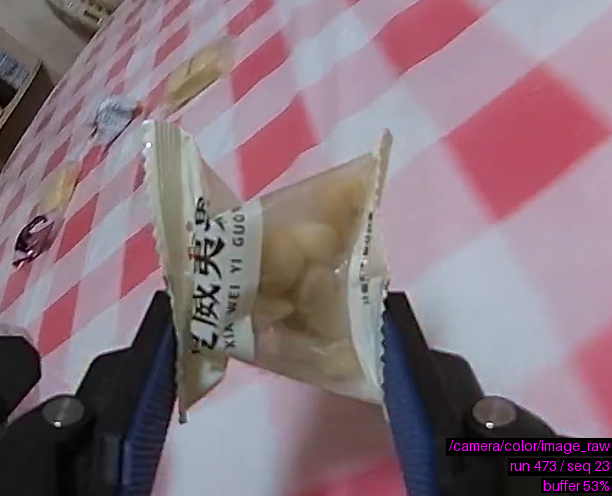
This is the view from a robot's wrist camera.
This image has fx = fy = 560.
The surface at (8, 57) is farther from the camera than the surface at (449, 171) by 108.1 centimetres.
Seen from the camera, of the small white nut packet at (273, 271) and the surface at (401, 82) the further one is the surface at (401, 82).
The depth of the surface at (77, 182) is 54.2 centimetres.
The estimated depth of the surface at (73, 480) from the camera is 7.5 centimetres.
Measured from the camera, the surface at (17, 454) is 7.3 centimetres away.
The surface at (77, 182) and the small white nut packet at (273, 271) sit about 47.9 centimetres from each other.
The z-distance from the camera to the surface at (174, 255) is 11.8 centimetres.
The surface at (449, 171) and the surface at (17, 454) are 19.1 centimetres apart.
